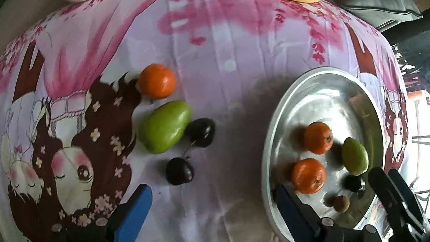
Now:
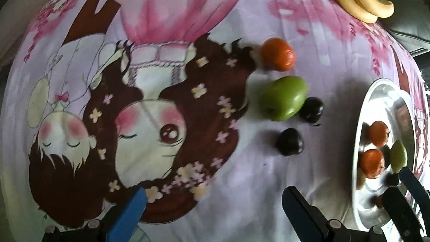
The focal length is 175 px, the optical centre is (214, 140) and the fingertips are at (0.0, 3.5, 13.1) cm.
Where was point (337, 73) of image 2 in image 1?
[247, 76]
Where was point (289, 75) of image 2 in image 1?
[171, 101]
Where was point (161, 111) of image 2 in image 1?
[75, 155]
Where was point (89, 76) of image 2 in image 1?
[30, 131]
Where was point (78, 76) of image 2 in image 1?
[24, 132]
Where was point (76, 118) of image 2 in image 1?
[28, 165]
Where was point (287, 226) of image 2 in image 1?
out of view
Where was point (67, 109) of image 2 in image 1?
[22, 159]
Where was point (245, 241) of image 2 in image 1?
out of view
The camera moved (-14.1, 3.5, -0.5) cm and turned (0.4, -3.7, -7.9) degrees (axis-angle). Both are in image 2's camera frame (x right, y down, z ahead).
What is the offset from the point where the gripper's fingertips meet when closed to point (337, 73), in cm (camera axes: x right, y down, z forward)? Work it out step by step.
Same point in image 1: (247, 76)
Lens distortion: too large to triangulate
Estimated depth: about 19.1 cm
Right of the camera: about 17.7 cm
Down from the camera: about -9.7 cm
From the fingertips = (right, down, depth) - fingertips = (17.7, -9.7, 19.1) - (0.0, 3.5, 13.1) = (17.7, -13.2, 6.0) cm
Between the fingers? no
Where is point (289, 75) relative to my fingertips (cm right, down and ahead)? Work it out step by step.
Same point in image 1: (171, 101)
Lens distortion: too large to triangulate
Estimated depth: about 18.3 cm
Right of the camera: about 9.0 cm
Down from the camera: about -7.7 cm
From the fingertips = (right, down, depth) - fingertips = (9.0, -7.7, 18.3) - (0.0, 3.5, 13.1) = (9.0, -11.2, 5.2) cm
Between the fingers? no
